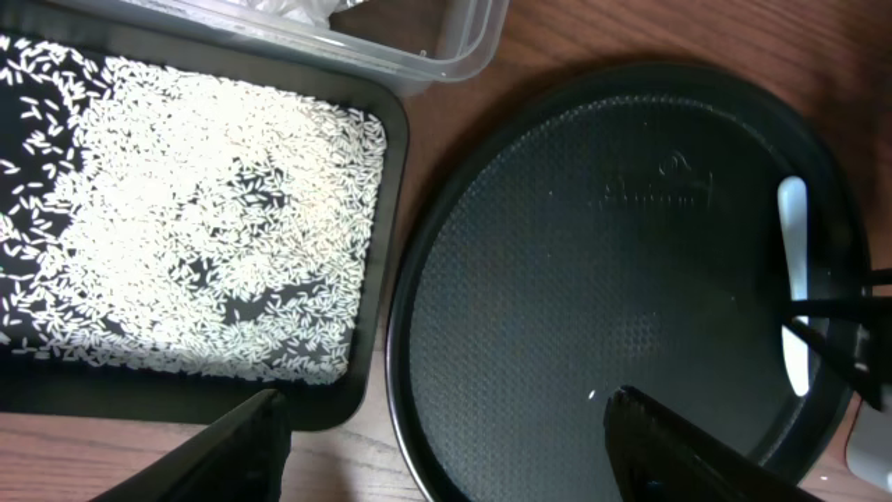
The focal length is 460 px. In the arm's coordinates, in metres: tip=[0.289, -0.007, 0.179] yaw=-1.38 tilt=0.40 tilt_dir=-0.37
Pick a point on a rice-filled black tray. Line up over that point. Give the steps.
Rice-filled black tray: pixel (57, 382)
Going straight down, the gripper lands at: (382, 271)
Error right in the picture ≈ -0.173 m
Error up in the picture ≈ -0.055 m
Picture right, in the arm's axes = (cos(yaw), sin(yaw)) = (cos(-1.38), sin(-1.38)) = (0.190, -0.982)
Picture up, in the arm's axes = (-sin(yaw), cos(yaw)) = (0.982, 0.190)
Move = error right × picture right + error up × picture up = -0.173 × (0.190, -0.982) + (-0.055) × (0.982, 0.190) = (-0.087, 0.159) m
New position = tip + move = (0.289, -0.007) + (-0.087, 0.159) = (0.202, 0.152) m
Distance to move = √((-0.087)² + 0.159²) = 0.181 m
Lined up before the move (within 0.02 m)? 0.181 ≥ 0.02, so no
